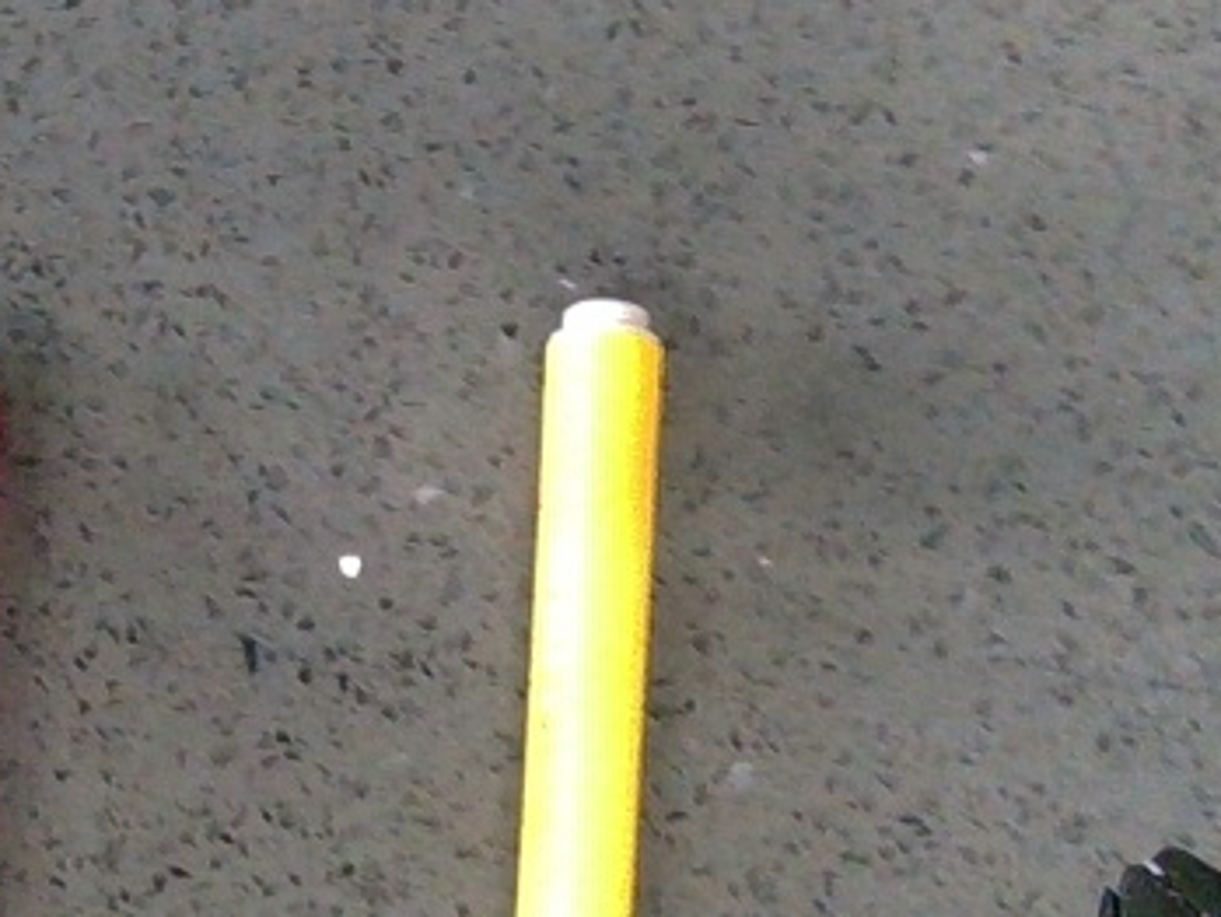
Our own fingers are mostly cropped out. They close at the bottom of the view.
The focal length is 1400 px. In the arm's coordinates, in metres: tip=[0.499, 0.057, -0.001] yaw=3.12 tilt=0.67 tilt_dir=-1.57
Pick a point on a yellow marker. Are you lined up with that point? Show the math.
Yellow marker: at (600, 383)
Where the gripper would land if lowered vertically: (466, 838)
Gap right in the picture ≈ 0.017 m
Gap up in the picture ≈ 0.061 m
Picture right, in the arm's axes = (cos(yaw), sin(yaw)) = (cos(3.12), sin(3.12)) = (-1.000, 0.022)
Picture up, in the arm's axes = (-sin(yaw), cos(yaw)) = (-0.022, -1.000)
Move = gap right * picture right + gap up * picture up = 0.017 * (-1.000, 0.022) + 0.061 * (-0.022, -1.000) = (-0.018, -0.061) m
Goal = tip + move = (0.499, 0.057) + (-0.018, -0.061) = (0.481, -0.004) m
Length of the move = sqrt((-0.018)^2 + (-0.061)^2) = 0.064 m
Lined up (within 0.02 m)? 0.064 >= 0.02, so no
